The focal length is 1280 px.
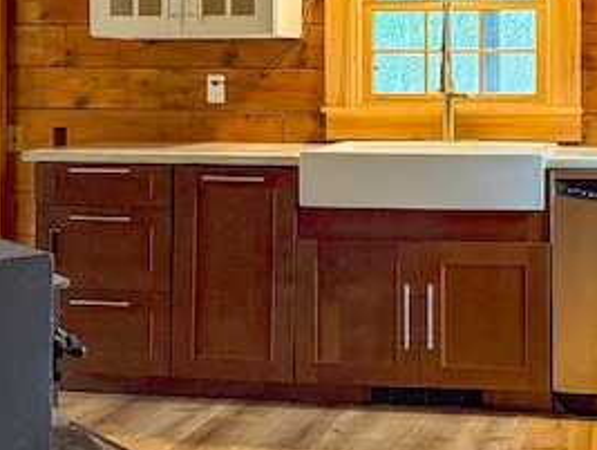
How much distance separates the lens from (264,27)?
4741mm

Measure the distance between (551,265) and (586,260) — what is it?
119 mm

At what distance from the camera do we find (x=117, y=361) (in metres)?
4.66

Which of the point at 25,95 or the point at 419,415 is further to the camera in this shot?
the point at 25,95

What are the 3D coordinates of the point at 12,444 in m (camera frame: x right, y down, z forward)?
(-0.33, 0.26, 1.55)

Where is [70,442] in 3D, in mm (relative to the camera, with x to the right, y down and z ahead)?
(-323, 308, 1872)

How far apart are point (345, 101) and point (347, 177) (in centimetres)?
75

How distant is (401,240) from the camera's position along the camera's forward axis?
14.3 ft

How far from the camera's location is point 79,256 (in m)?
4.65

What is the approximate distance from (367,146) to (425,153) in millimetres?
454

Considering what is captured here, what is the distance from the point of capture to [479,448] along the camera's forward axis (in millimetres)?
3932

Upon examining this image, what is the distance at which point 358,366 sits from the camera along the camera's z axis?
4.44 meters

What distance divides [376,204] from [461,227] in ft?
0.98

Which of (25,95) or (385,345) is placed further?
(25,95)

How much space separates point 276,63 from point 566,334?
1636mm

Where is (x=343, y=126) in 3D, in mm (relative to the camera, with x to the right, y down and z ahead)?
(174, -382, 4972)

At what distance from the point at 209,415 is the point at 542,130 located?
1.62m

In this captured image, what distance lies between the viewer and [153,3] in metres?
4.87

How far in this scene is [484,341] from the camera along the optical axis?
432 cm

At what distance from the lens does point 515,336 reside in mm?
4287
